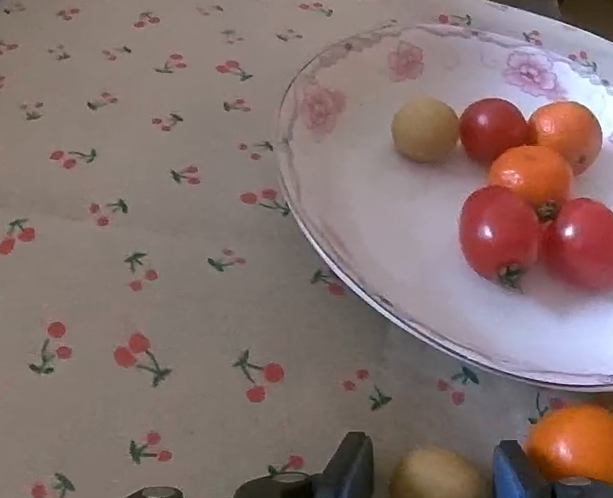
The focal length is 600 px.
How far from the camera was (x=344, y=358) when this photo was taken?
18.7cm

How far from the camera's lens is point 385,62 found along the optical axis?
252 millimetres

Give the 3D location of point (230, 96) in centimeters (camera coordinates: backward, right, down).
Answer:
(-26.3, -3.6, -6.8)

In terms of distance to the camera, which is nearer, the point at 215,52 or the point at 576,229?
the point at 576,229

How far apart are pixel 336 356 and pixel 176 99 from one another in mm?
140

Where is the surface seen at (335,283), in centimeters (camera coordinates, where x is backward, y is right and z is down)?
(-20.4, 1.0, 1.2)

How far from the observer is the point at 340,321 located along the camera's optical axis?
0.640 feet

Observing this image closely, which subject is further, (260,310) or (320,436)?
(260,310)

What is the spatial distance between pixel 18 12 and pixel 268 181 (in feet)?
0.650

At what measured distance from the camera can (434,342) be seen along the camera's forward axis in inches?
6.07

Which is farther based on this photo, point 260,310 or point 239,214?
point 239,214

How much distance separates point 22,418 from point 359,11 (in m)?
0.272

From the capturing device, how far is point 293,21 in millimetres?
312

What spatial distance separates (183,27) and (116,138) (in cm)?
9.3

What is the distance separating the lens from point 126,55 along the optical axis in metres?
0.276

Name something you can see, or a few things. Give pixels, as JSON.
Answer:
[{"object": "plate", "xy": [602, 360]}]

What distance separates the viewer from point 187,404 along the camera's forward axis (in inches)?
6.75

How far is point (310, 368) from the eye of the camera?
18.4cm
